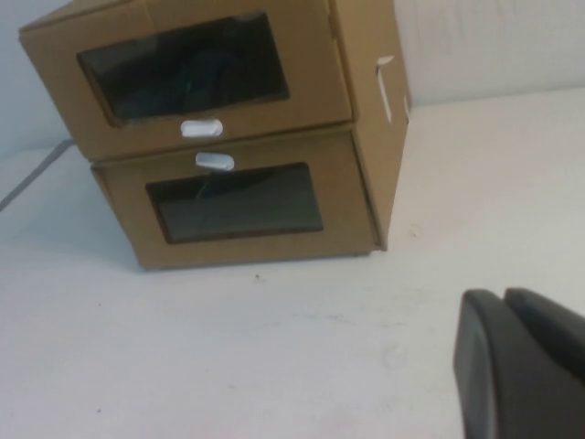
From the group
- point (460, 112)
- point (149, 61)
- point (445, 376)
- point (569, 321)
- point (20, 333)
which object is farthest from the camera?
point (460, 112)

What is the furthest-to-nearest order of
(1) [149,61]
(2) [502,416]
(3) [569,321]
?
(1) [149,61] > (3) [569,321] > (2) [502,416]

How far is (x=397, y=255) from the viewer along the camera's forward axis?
1.739 feet

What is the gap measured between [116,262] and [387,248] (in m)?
0.343

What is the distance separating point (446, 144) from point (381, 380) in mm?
371

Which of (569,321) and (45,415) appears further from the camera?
(45,415)

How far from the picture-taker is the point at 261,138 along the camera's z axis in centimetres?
49.1

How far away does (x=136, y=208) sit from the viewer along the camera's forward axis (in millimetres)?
586

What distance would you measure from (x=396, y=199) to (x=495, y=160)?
12.0 centimetres

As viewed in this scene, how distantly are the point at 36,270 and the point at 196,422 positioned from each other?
413mm

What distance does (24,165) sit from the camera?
1.156m

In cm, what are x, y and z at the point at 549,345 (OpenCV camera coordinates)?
(3.8, 1.7, 8.1)

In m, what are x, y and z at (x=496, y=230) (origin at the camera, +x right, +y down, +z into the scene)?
(0.197, 0.004, 0.517)

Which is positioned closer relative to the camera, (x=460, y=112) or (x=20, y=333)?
(x=20, y=333)

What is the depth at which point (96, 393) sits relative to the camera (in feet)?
1.621

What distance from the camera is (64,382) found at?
520 millimetres

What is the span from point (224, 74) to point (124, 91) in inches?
4.01

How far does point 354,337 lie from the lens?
1.493 ft

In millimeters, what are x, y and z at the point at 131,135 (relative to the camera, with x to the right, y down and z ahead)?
(-145, -85, 524)

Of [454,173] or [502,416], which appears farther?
[454,173]

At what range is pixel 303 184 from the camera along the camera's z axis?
519 millimetres

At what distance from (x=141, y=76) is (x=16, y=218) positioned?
0.543m

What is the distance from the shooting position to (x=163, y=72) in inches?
19.11
